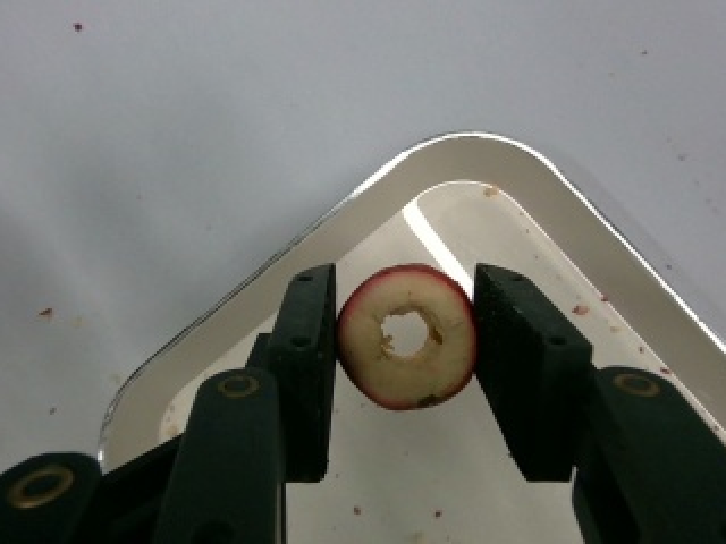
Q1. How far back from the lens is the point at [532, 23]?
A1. 15.4 centimetres

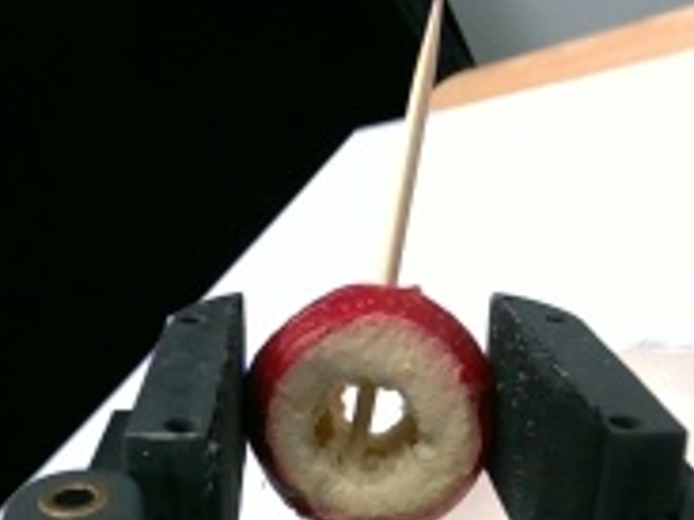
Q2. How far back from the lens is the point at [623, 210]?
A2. 34.6 centimetres

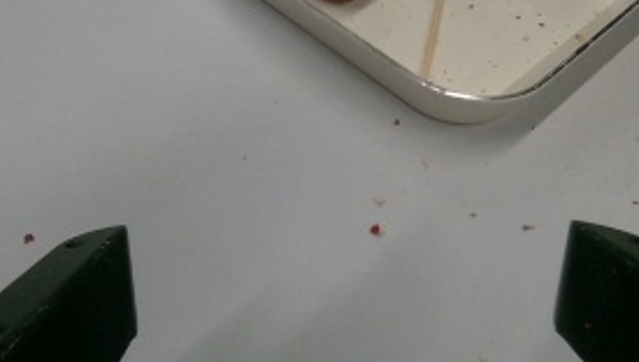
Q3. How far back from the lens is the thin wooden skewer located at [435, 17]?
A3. 21.1 centimetres

